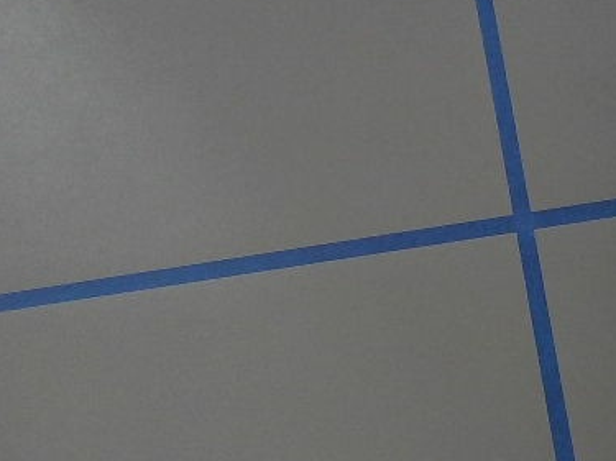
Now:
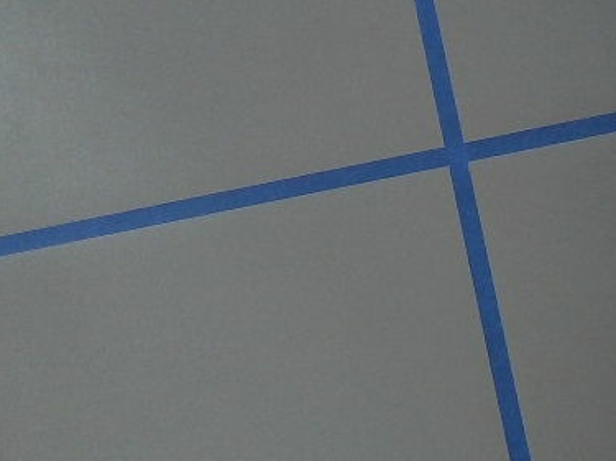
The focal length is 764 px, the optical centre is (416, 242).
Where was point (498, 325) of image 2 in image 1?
[557, 381]
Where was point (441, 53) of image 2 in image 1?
[512, 130]
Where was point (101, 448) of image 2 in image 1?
out of view
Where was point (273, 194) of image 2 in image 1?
[356, 251]
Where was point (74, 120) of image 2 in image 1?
[183, 177]
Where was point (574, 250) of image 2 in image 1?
out of view
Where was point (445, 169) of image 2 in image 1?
[513, 235]
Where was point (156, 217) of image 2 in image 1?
[250, 267]
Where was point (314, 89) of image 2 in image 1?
[397, 158]
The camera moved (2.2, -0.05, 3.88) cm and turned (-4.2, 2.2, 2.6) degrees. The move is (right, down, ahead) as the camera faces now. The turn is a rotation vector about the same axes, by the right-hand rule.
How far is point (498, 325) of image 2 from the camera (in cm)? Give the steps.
Match in image 1: (557, 381)
Lens distortion: small
With the camera's turn undone = (557, 381) rotated by (4.2, -2.2, -2.6) degrees = (530, 317)
Shift in x = 530 − 498 = 32 px
Pixels from centre = 530 − 416 = 114 px
Depth = (focal length × move right − pixels from centre × move ahead) / shift = (764 × 2.2 − 114 × 3.88) / 32 = (1680.8 − 442.32) / 32 = 1238.48 / 32 = 38.7 cm
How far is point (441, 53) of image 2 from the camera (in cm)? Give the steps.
Match in image 1: (512, 130)
Lens distortion: small
With the camera's turn undone = (512, 130) rotated by (4.2, -2.2, -2.6) degrees = (477, 69)
Shift in x = 477 − 441 = 36 px
Pixels from centre = 477 − 416 = 61 px
Depth = (focal length × move right − pixels from centre × move ahead) / shift = (764 × 2.2 − 61 × 3.88) / 36 = (1680.8 − 236.68) / 36 = 1444.12 / 36 = 40.1 cm
